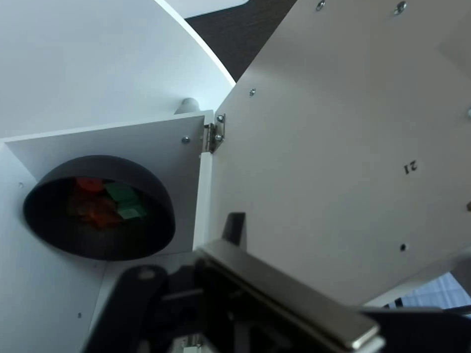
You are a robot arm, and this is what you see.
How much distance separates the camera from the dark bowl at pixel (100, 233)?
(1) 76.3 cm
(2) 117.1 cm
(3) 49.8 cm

(3) 49.8 cm

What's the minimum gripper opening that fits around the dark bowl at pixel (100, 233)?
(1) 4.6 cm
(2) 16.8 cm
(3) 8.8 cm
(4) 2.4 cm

(2) 16.8 cm

